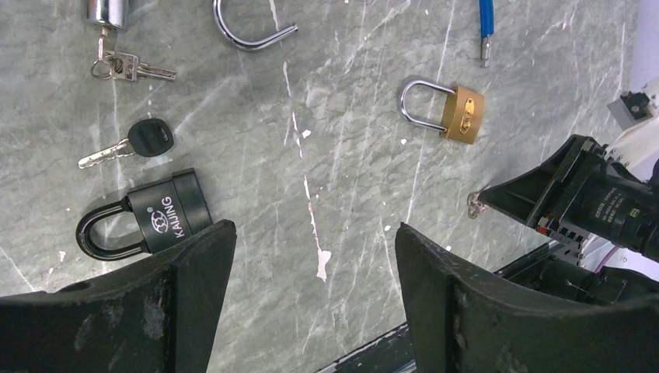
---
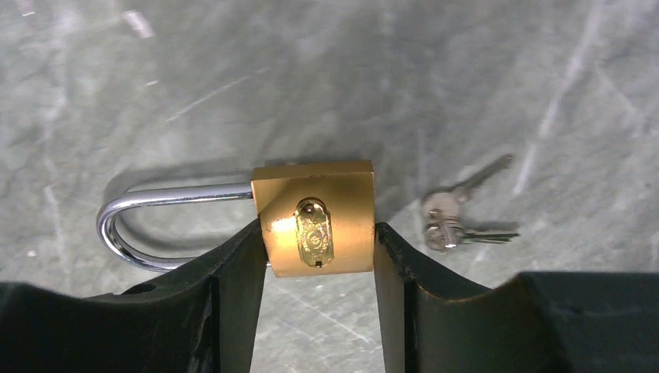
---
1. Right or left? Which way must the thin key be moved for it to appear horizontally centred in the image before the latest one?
right
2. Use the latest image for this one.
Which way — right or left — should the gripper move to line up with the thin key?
right
